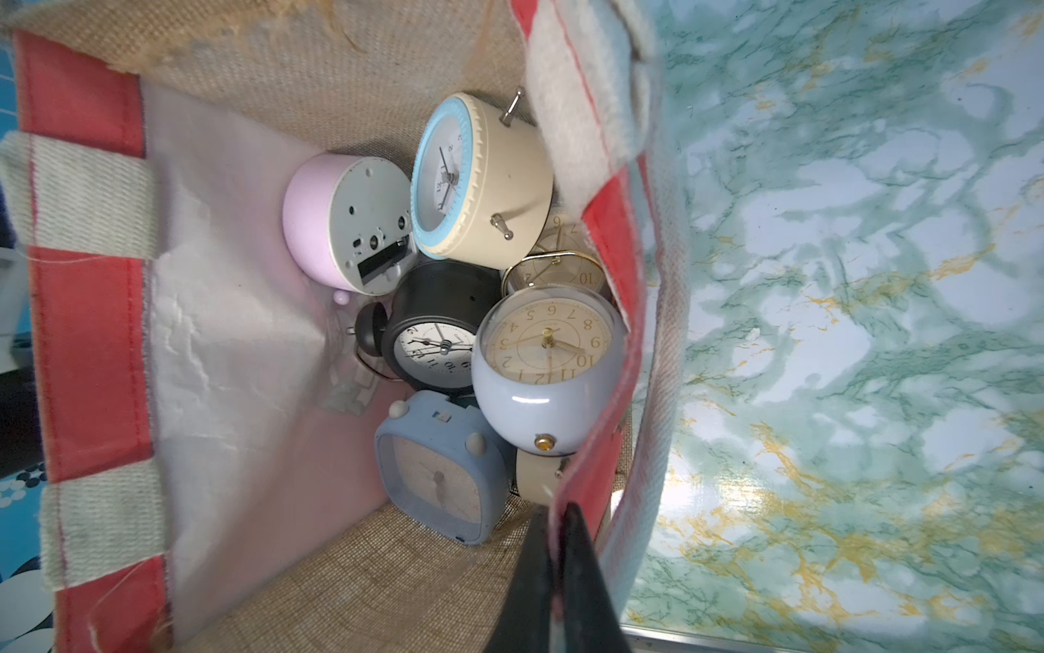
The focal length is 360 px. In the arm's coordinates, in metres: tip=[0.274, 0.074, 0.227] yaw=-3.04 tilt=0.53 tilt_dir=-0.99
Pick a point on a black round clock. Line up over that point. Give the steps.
Black round clock: at (447, 293)
Where the gripper would land: (605, 386)
Gap right in the image ≈ -0.091 m
Gap up in the image ≈ 0.068 m
Image right, in the arm's axes = (cos(yaw), sin(yaw)) = (cos(-3.04), sin(-3.04)) = (-0.995, -0.101)
Image up, in the arm's axes = (-sin(yaw), cos(yaw)) = (0.101, -0.995)
Move = gap right · image right + gap up · image up = -0.091 · (-0.995, -0.101) + 0.068 · (0.101, -0.995) = (0.097, -0.058) m
Goal = tip + move = (0.274, 0.074) + (0.097, -0.058) = (0.371, 0.016) m
Distance to move = √(0.097² + (-0.058)²) = 0.113 m
Lined up before moving (within 0.02 m)? 0.113 ≥ 0.02, so no
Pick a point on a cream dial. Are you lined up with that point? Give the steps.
Cream dial: at (552, 338)
Where the gripper would land: (605, 386)
Gap right in the image ≈ -0.018 m
Gap up in the image ≈ 0.043 m
Image right, in the arm's axes = (cos(yaw), sin(yaw)) = (cos(-3.04), sin(-3.04)) = (-0.995, -0.101)
Image up, in the arm's axes = (-sin(yaw), cos(yaw)) = (0.101, -0.995)
Move = gap right · image right + gap up · image up = -0.018 · (-0.995, -0.101) + 0.043 · (0.101, -0.995) = (0.022, -0.041) m
Goal = tip + move = (0.274, 0.074) + (0.022, -0.041) = (0.296, 0.033) m
Distance to move = √(0.022² + (-0.041)²) = 0.047 m
Lined up (within 0.02 m)? 0.047 ≥ 0.02, so no
